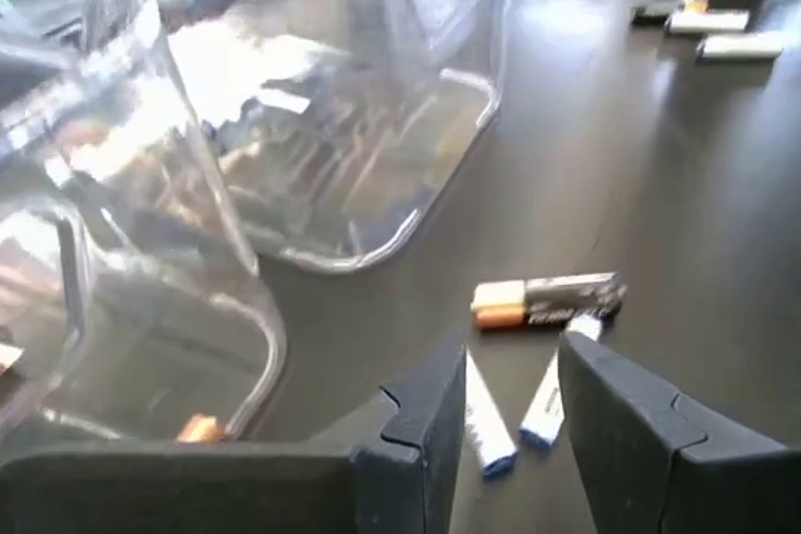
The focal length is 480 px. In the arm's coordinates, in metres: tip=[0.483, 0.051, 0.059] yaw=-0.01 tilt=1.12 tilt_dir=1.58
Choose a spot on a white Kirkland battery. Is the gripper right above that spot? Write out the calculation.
White Kirkland battery: pixel (542, 423)
Spot straight below the gripper: (510, 434)
Offset right in the picture ≈ 0.009 m
Offset up in the picture ≈ 0.002 m
Picture right, in the arm's axes = (cos(yaw), sin(yaw)) = (cos(-0.01), sin(-0.01)) = (1.000, -0.010)
Picture up, in the arm's axes = (-sin(yaw), cos(yaw)) = (0.010, 1.000)
Move = offset right × picture right + offset up × picture up = 0.009 × (1.000, -0.010) + 0.002 × (0.010, 1.000) = (0.009, 0.002) m
Goal = tip + move = (0.483, 0.051) + (0.009, 0.002) = (0.492, 0.053) m
Distance to move = √(0.009² + 0.002²) = 0.009 m
Lined up (within 0.02 m)? 0.009 < 0.02, so yes
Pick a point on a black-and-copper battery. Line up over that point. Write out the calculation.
Black-and-copper battery: pixel (542, 301)
Spot straight below the gripper: (510, 434)
Offset right in the picture ≈ 0.013 m
Offset up in the picture ≈ 0.043 m
Picture right, in the arm's axes = (cos(yaw), sin(yaw)) = (cos(-0.01), sin(-0.01)) = (1.000, -0.010)
Picture up, in the arm's axes = (-sin(yaw), cos(yaw)) = (0.010, 1.000)
Move = offset right × picture right + offset up × picture up = 0.013 × (1.000, -0.010) + 0.043 × (0.010, 1.000) = (0.013, 0.043) m
Goal = tip + move = (0.483, 0.051) + (0.013, 0.043) = (0.496, 0.094) m
Distance to move = √(0.013² + 0.043²) = 0.045 m
Lined up before moving (within 0.02 m)? 0.045 ≥ 0.02, so no
